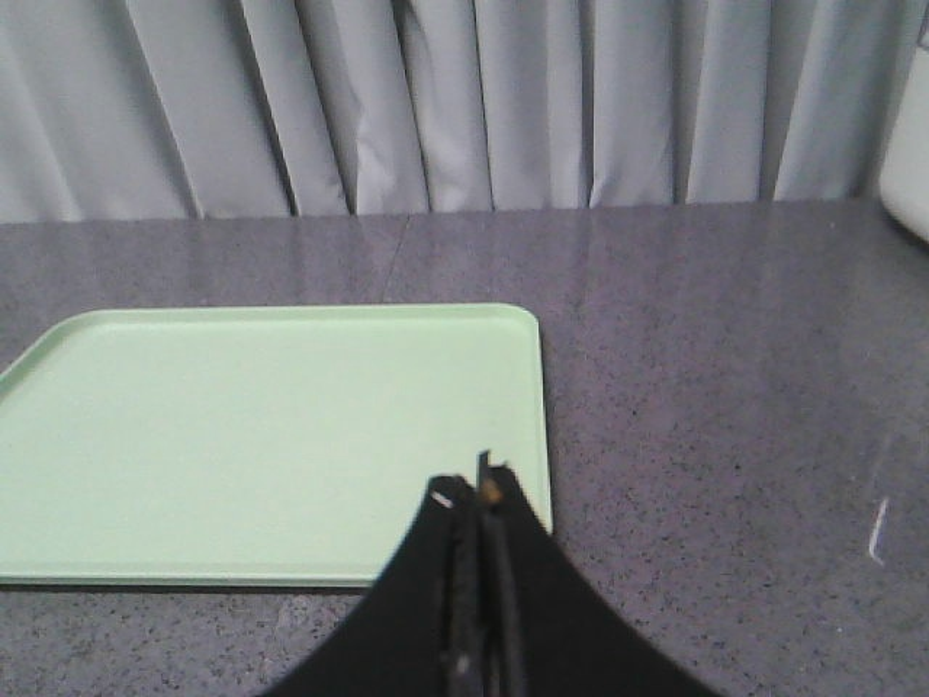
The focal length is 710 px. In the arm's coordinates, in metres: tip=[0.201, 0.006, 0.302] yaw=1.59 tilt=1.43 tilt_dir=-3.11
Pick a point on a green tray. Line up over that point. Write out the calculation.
Green tray: pixel (234, 446)
Spot straight below the gripper: below the image
Gap right in the image ≈ -0.158 m
Gap up in the image ≈ 0.259 m
Image right, in the arm's axes = (cos(yaw), sin(yaw)) = (cos(1.59), sin(1.59)) = (-0.019, 1.000)
Image up, in the arm's axes = (-sin(yaw), cos(yaw)) = (-1.000, -0.019)
Move = gap right * image right + gap up * image up = -0.158 * (-0.019, 1.000) + 0.259 * (-1.000, -0.019) = (-0.256, -0.163) m
Goal = tip + move = (0.201, 0.006) + (-0.256, -0.163) = (-0.055, -0.157) m
Distance to move = sqrt((-0.256)^2 + (-0.163)^2) = 0.303 m
Lined up to begin with (within 0.02 m)? 0.303 >= 0.02, so no
